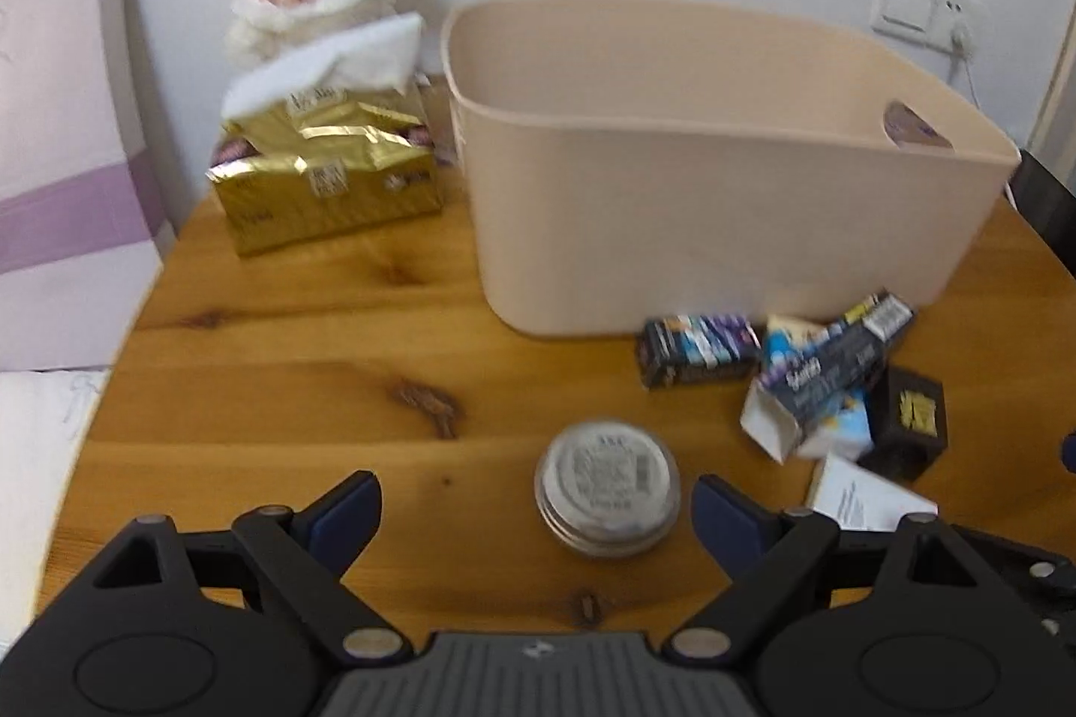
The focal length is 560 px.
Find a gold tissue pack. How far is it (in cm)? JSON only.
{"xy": [328, 181], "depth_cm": 29.4}
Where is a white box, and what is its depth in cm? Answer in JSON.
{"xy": [864, 496], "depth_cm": 19.3}
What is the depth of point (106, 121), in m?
0.382
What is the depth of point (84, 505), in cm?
19.5
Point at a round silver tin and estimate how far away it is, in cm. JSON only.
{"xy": [607, 486], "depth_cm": 19.5}
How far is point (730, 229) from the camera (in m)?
0.207
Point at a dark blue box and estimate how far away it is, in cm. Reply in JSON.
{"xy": [695, 349], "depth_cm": 23.5}
